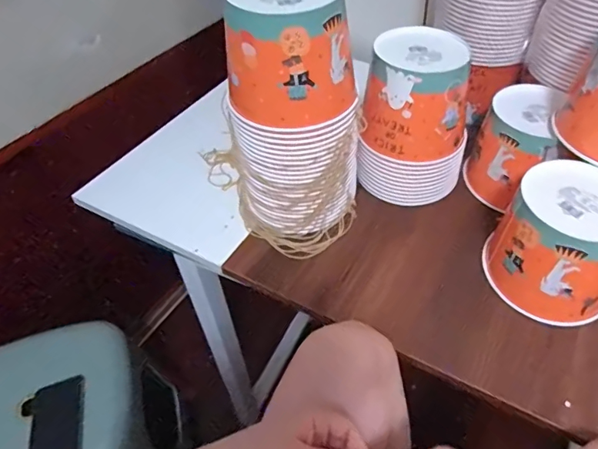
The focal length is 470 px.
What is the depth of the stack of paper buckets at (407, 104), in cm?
67.6
